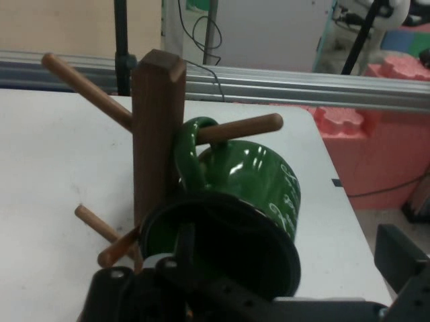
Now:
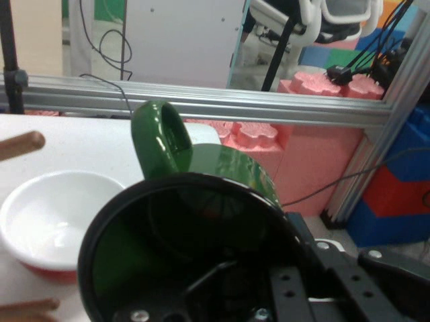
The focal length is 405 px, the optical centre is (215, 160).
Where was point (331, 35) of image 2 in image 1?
[420, 18]
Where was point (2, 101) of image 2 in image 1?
[112, 86]
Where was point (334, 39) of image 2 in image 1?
[422, 21]
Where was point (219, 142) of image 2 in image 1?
[314, 125]
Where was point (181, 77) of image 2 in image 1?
[267, 62]
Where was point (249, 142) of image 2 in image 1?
[333, 128]
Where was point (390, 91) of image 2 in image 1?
out of view
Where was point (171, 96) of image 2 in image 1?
[258, 81]
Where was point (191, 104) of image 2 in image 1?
[280, 88]
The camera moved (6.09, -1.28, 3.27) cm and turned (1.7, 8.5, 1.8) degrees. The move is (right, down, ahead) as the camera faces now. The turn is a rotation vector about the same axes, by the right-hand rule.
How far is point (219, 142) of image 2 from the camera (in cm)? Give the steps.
Match in image 1: (314, 125)
Lens distortion: small
Corrected for the turn = (314, 125) rotated by (-1.7, -8.5, -1.8) degrees = (251, 136)
Disparity in x = 251 - 219 = 32 px
Pixels from centre = 251 - 215 = 36 px
Depth = (focal length * move right - pixels from centre * move ahead) / disparity = (405 * 6.09 - 36 * 3.27) / 32 = (2466.45 - 117.72) / 32 = 2348.73 / 32 = 73.4 cm
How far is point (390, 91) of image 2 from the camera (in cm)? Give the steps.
Match in image 1: out of view, so can't triangulate
Estimated depth: about 116.3 cm
